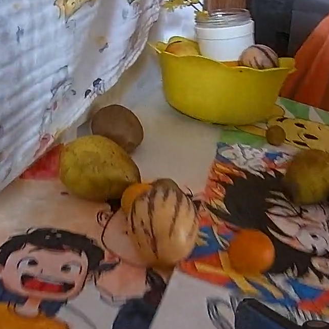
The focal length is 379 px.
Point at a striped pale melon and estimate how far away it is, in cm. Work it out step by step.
Position in the image: (162, 222)
Edge pixels: (148, 182), (176, 263)
Size in pixels = √((176 − 148)² + (263 − 182)²) = 86 px
True size ≈ 5.8 cm
Depth = focal length × true size / size in pixels = 379 × 5.8 / 86 = 25.6 cm
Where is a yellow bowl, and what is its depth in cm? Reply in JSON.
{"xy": [218, 90], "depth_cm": 44.9}
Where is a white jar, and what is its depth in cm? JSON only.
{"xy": [224, 32], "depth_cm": 43.4}
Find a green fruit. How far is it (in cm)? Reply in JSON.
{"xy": [313, 176], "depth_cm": 31.3}
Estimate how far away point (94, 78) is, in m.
0.359
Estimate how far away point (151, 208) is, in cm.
23.9
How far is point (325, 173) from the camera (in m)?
0.312
